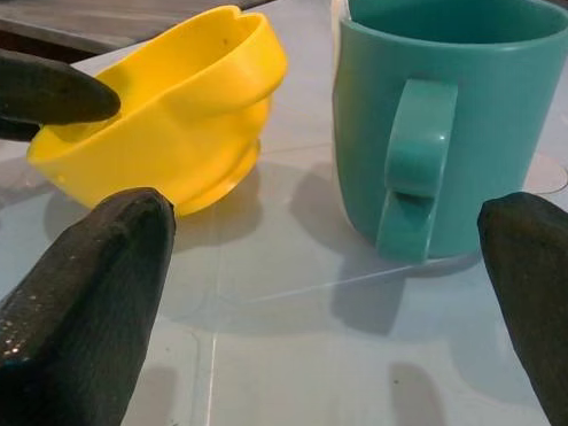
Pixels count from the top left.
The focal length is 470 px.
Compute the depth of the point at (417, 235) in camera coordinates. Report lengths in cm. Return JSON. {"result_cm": 13.3}
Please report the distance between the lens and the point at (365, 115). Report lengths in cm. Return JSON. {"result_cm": 14.8}
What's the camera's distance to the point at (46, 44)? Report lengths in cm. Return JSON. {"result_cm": 54.3}
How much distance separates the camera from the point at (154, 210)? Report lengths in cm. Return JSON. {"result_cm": 8.9}
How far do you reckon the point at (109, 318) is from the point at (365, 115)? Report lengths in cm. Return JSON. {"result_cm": 10.6}
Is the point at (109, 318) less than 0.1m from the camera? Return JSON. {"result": true}
